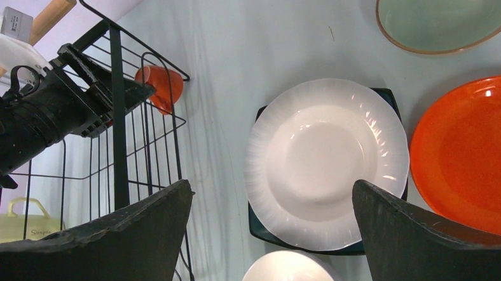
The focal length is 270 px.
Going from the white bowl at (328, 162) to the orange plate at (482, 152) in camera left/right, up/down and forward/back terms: 0.13 m to the right, 0.01 m up and 0.06 m back.
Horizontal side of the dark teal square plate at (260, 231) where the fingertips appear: right
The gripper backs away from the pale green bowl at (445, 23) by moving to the left.
